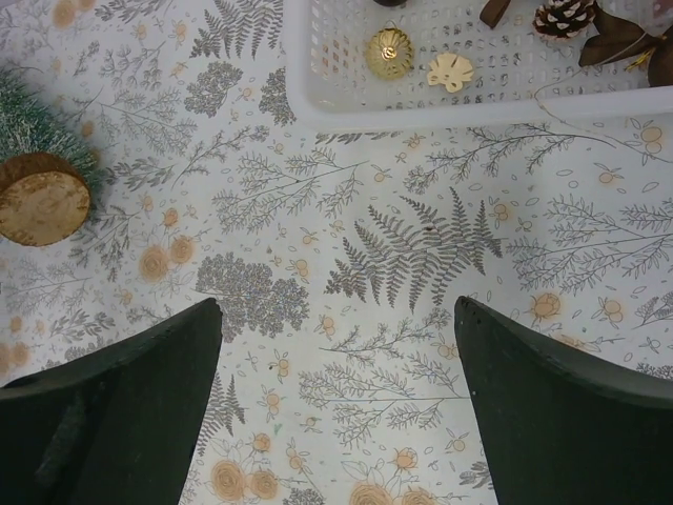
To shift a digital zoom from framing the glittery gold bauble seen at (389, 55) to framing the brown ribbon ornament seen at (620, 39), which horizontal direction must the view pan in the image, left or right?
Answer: Right.
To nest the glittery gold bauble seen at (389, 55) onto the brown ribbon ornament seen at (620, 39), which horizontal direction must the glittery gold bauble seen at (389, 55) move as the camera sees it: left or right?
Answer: Right.
